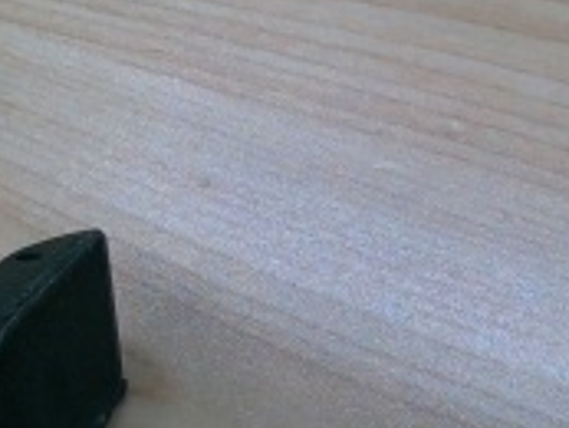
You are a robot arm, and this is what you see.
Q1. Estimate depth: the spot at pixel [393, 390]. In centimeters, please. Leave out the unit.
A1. 9.7

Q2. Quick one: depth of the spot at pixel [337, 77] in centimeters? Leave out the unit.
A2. 12.4

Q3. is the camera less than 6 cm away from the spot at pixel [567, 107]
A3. no

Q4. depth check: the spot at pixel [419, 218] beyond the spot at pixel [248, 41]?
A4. no

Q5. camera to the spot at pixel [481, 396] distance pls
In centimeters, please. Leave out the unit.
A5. 9.5

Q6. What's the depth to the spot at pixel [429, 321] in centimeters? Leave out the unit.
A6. 10.1

